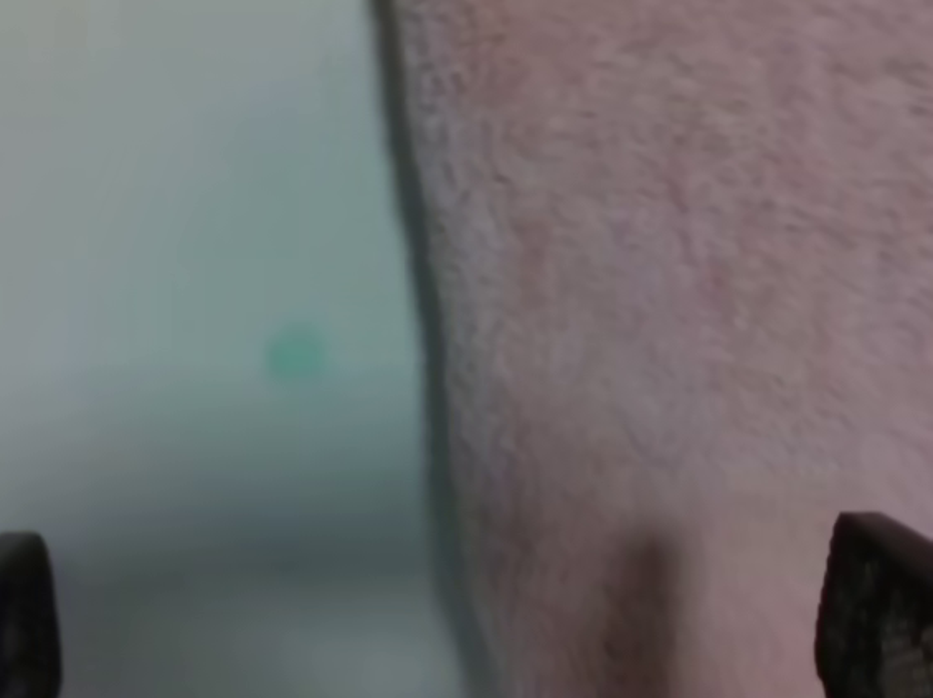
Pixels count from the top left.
How far off are the gripper fingertips from the pink terry towel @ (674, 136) in millimetres?
=> Around 69 millimetres to the pink terry towel.
